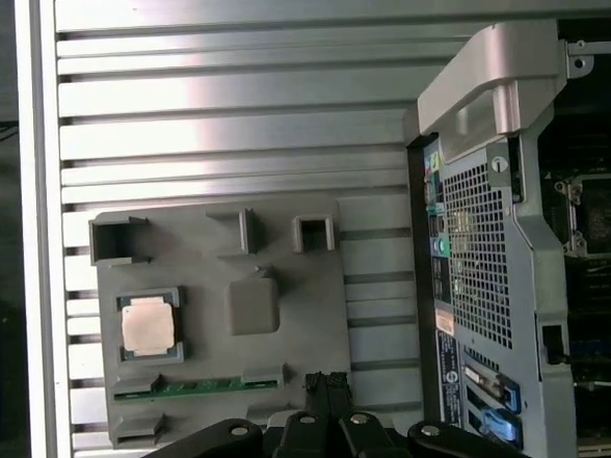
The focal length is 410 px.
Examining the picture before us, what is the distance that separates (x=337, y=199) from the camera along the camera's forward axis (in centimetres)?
37.7

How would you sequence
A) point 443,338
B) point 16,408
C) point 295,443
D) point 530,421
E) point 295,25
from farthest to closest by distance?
point 16,408 > point 295,25 > point 443,338 > point 530,421 > point 295,443

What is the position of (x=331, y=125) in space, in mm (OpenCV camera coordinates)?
(24, -95, 379)

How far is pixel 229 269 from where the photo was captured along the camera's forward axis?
0.366 m

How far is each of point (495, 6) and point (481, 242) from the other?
259 mm

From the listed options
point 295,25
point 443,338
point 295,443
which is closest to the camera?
point 295,443

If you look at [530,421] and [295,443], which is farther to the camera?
[530,421]

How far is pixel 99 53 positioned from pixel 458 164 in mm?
332

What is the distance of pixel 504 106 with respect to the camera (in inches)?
8.63

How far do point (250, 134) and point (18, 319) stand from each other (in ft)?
3.801

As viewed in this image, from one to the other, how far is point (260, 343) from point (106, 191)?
0.641 ft

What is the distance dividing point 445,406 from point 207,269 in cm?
24.0

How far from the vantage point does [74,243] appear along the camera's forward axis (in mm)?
369

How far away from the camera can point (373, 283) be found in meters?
0.376

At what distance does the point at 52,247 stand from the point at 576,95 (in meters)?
0.466

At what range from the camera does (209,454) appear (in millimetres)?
92

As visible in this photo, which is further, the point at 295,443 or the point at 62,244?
the point at 62,244

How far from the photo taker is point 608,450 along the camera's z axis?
35.0 cm

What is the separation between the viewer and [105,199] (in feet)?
1.216

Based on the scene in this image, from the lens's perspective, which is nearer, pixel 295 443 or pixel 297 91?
pixel 295 443

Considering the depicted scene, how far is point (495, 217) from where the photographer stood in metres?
0.246

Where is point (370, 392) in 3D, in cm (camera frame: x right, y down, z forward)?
(5.9, 14.7, 37.2)

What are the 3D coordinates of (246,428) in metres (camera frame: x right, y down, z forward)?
(-0.015, 0.051, 0.104)
